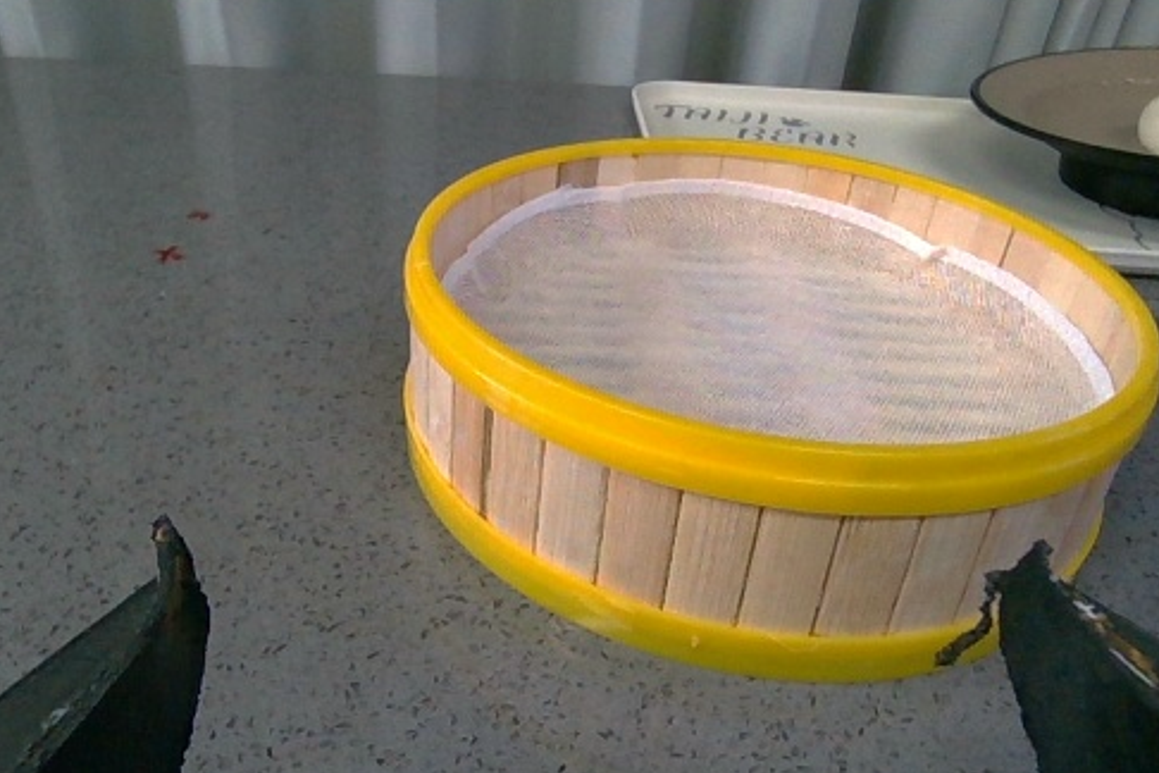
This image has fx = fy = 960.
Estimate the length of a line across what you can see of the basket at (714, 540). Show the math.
Real size ~ 18.2 cm
Edges: (411, 331), (1107, 486)
Size in pixels = sqrt((1107 - 411)**2 + (486 - 331)**2) = 713 px
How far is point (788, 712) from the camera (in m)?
0.226
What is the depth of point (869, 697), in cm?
23.0
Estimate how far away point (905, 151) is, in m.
0.632
